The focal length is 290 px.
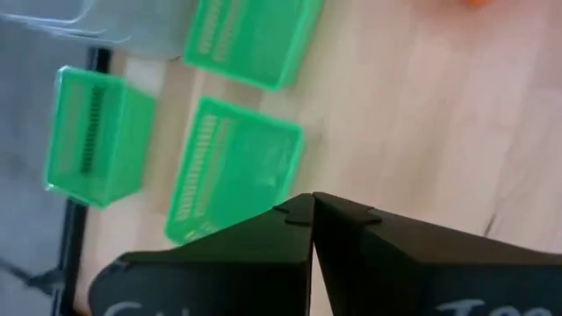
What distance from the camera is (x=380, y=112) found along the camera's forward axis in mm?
279

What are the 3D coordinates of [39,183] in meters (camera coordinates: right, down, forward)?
(-1.272, 0.119, 1.467)

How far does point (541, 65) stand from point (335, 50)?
0.176m

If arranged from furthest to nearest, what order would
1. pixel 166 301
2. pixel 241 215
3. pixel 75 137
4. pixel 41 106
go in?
pixel 41 106
pixel 75 137
pixel 241 215
pixel 166 301

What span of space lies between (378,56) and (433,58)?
0.161 feet

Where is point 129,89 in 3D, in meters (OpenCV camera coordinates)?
(-0.175, -0.082, 0.320)

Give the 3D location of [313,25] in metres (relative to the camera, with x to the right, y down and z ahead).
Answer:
(0.031, -0.142, 0.296)

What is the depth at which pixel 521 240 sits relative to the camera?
0.247m

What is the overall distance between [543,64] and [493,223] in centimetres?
14.0

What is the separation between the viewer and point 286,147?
0.310m

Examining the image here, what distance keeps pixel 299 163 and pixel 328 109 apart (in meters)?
0.065

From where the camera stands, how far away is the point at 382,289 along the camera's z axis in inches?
2.15

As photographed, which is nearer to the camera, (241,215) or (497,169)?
(497,169)

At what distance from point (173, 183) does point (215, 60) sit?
0.162 meters

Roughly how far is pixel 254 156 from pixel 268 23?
0.151 m

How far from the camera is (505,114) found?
9.62 inches

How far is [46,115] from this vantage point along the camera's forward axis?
1.441 m

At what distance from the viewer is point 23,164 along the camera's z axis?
1513 mm

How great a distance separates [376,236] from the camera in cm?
5.7

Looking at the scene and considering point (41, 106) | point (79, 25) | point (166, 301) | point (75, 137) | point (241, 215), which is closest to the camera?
point (166, 301)

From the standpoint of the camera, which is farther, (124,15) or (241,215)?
(241,215)

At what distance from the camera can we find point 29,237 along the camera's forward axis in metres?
1.503

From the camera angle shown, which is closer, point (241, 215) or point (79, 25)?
point (79, 25)
